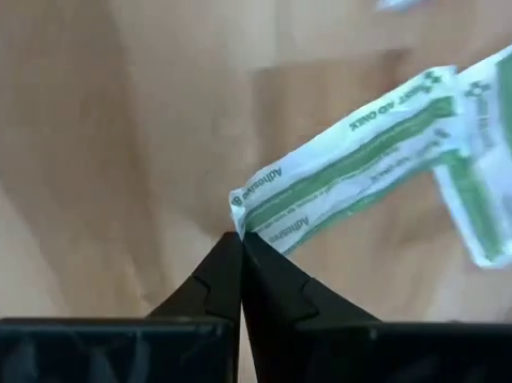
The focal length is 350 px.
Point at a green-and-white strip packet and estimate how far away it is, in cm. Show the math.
Location: (397, 136)
Edge pixels: (236, 228), (461, 104)
Size in pixels = sqrt((461 - 236)**2 + (228 - 104)**2) = 257 px
Real size ~ 7.7 cm
Distance = focal length * real size / size in pixels = 350 * 7.7 / 257 = 10.5 cm
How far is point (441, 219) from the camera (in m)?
0.123
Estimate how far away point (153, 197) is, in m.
0.101
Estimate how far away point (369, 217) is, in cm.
11.7
